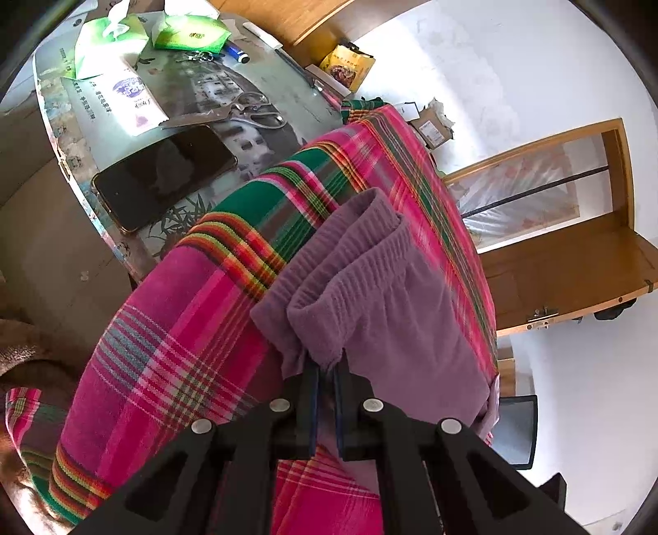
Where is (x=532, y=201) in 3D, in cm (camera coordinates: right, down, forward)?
(152.9, -65.1, 132.0)

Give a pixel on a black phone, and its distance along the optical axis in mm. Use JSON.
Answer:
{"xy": [164, 176], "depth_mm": 194}

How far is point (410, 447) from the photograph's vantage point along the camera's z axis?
2.26 inches

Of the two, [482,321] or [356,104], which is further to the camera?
[482,321]

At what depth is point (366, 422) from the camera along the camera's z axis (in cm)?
7.3

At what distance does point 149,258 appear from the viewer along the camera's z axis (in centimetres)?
18.2

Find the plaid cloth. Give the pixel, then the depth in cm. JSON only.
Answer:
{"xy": [185, 350], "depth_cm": 9.0}

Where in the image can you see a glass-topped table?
[53, 123]

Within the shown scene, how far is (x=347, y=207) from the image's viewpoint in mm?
173

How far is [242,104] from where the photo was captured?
0.295 meters

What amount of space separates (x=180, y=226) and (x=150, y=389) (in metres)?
0.182

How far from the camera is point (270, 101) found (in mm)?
344

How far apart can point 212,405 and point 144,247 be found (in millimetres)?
166

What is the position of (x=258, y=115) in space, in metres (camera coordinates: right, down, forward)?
(-0.105, -0.268, 0.313)

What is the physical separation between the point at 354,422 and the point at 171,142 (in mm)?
299

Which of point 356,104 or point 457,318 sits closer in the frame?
point 457,318

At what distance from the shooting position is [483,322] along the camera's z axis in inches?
20.97

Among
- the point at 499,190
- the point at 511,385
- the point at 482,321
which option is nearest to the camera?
the point at 482,321

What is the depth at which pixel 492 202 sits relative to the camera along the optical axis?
1499 mm

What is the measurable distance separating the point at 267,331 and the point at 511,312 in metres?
1.392
